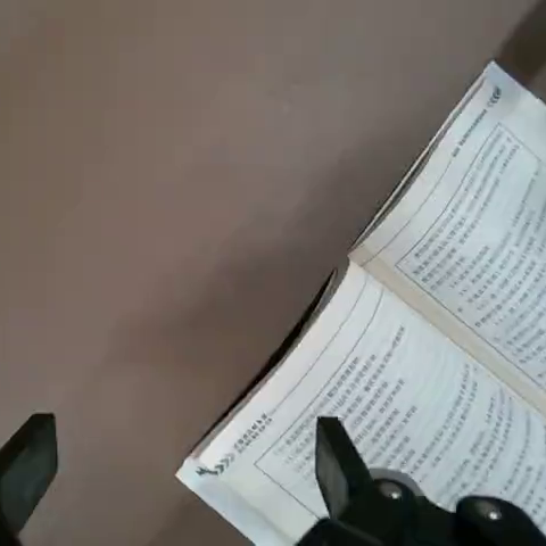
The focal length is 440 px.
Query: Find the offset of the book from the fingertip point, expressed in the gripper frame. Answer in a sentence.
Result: You'd move 12.9 cm right, 0.4 cm up and 8.9 cm forward.
